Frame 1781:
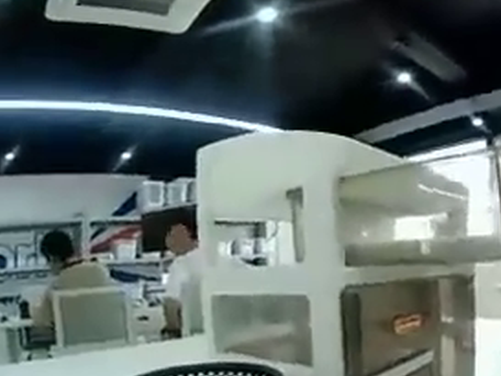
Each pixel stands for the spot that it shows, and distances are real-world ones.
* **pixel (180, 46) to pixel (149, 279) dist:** 2.90 m
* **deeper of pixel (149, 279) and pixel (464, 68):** pixel (149, 279)
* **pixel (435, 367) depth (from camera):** 0.27 m
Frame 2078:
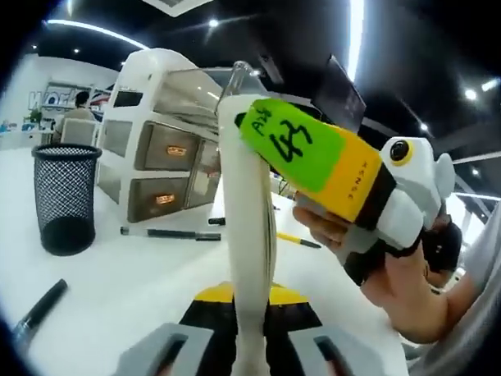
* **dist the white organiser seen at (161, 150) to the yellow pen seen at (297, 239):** 0.29 m
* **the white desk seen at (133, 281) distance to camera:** 0.11 m
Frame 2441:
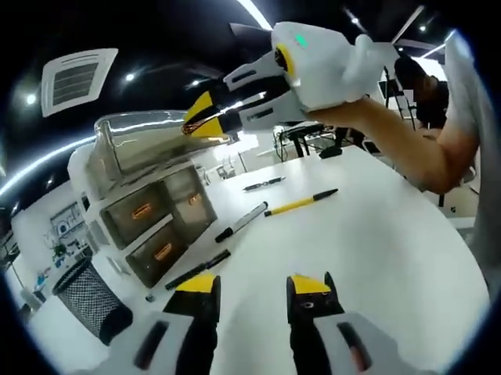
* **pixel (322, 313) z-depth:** 0.06 m
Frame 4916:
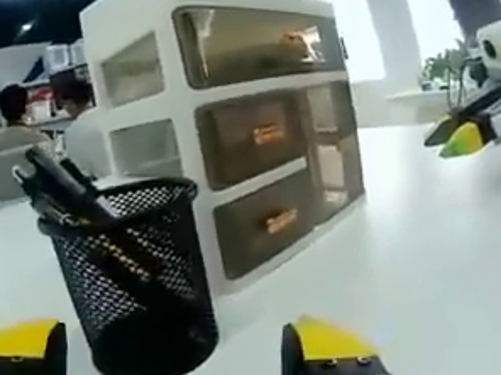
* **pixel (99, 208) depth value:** 0.19 m
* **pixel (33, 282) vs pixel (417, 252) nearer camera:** pixel (417, 252)
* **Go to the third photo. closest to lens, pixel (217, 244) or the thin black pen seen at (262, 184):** pixel (217, 244)
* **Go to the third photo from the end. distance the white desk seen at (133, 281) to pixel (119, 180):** 0.14 m
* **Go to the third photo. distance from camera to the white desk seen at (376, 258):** 0.12 m
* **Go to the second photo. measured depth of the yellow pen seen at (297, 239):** 0.33 m
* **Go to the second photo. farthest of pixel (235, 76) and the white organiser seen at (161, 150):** the white organiser seen at (161, 150)
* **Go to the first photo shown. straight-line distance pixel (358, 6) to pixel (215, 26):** 1.07 m
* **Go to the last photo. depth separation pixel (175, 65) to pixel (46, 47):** 4.02 m
